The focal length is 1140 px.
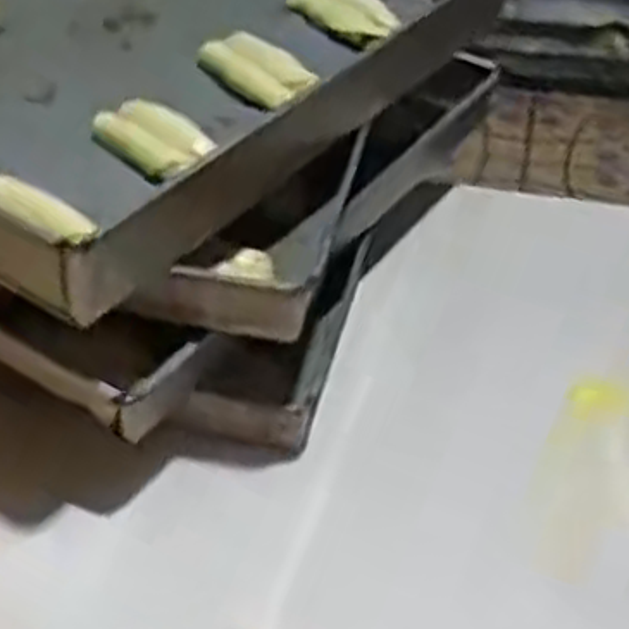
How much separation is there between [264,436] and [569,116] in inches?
85.51

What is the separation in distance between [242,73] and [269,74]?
0.022 metres

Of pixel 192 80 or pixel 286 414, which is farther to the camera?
pixel 192 80

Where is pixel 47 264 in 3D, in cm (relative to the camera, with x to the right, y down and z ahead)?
(-14.3, -2.7, 59.9)

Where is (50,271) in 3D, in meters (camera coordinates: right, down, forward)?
(-0.141, -0.023, 0.598)

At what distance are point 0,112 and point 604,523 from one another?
0.486m

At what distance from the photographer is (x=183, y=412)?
726 mm

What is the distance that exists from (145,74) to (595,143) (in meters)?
2.039

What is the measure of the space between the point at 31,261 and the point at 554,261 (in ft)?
1.503

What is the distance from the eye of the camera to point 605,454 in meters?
0.745

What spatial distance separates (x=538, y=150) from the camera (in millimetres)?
2663

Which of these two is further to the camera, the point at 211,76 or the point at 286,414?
the point at 211,76

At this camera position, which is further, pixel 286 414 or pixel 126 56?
pixel 126 56

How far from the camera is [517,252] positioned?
90.9 centimetres

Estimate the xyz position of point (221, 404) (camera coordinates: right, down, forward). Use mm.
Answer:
(-59, 57, 717)

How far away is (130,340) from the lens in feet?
2.153

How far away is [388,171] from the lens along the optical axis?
86.7 centimetres

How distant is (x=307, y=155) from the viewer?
0.739m

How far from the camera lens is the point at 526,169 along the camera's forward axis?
2.690 m

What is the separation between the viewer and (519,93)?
2.794 m

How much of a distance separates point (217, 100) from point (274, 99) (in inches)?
1.60
